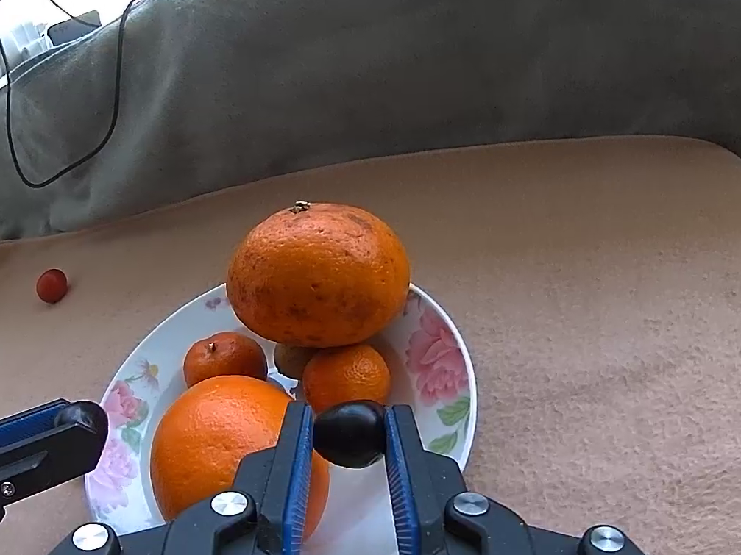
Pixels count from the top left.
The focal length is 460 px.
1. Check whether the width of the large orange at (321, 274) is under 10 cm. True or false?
true
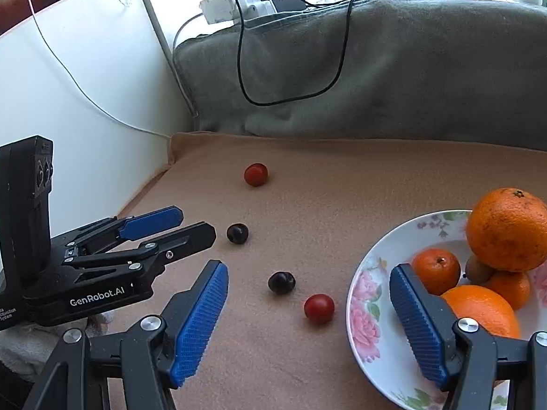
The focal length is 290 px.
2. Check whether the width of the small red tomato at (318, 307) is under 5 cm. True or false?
true
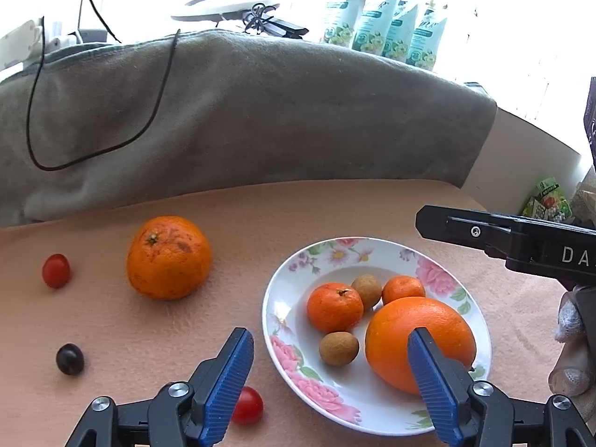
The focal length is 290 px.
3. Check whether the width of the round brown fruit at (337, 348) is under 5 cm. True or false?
true
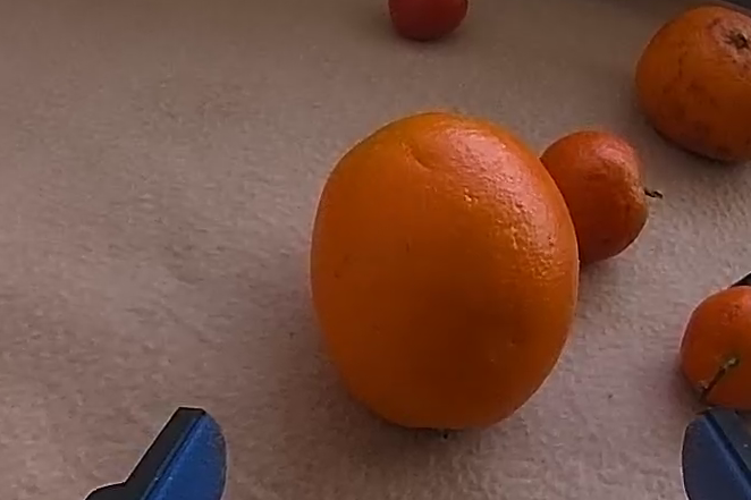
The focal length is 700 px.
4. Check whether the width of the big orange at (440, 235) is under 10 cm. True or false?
true
